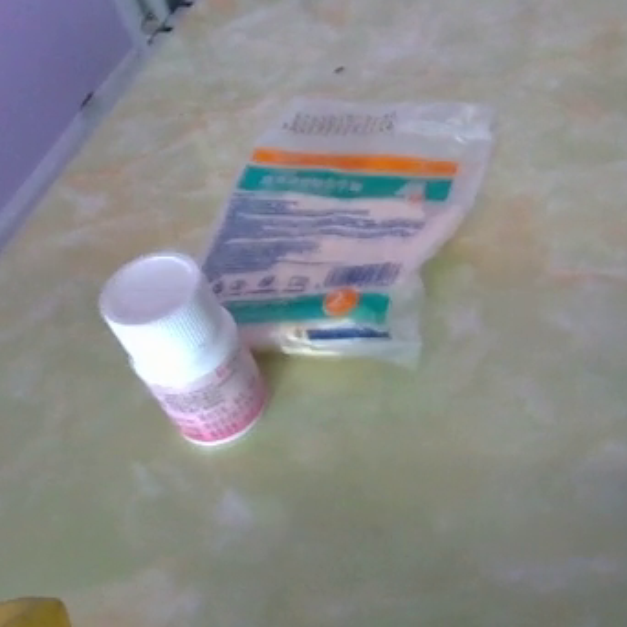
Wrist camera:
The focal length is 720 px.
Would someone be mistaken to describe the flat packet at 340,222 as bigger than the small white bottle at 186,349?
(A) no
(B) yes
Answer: (A)
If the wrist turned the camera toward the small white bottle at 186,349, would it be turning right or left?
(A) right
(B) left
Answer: (B)
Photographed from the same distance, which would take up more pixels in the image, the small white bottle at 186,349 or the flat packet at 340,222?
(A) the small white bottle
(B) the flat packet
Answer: (B)
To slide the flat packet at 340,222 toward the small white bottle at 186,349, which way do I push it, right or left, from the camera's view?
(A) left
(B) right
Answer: (A)
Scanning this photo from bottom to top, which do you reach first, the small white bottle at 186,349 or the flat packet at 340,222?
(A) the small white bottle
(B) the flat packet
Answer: (A)
